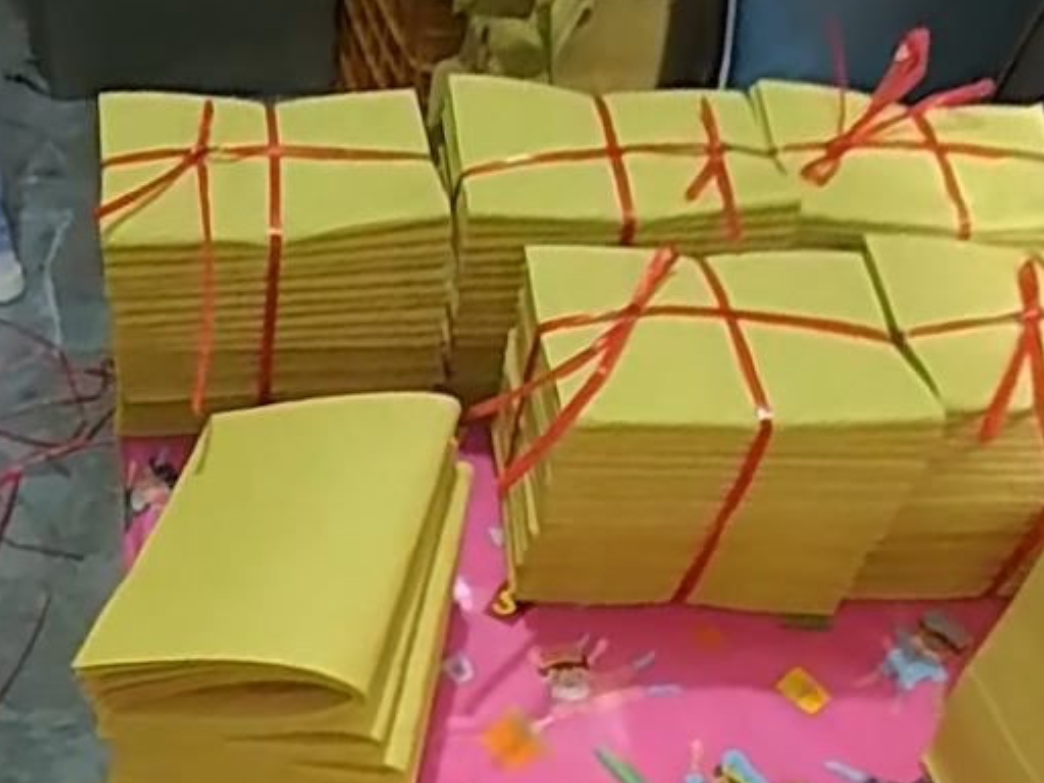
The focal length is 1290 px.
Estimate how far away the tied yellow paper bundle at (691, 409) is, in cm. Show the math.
Edge pixels: (492, 423), (944, 423)
Actual span ≈ 21.3 cm
Span in the image = 944 - 492 = 452 px
Distance from the camera = focal length · actual span / span in the image = 1290 · 21.3 / 452 = 60.8 cm
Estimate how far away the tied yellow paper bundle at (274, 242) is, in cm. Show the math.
Edge pixels: (102, 262), (451, 262)
Actual span ≈ 17.9 cm
Span in the image = 451 - 102 = 349 px
Distance from the camera = focal length · actual span / span in the image = 1290 · 17.9 / 349 = 66.2 cm
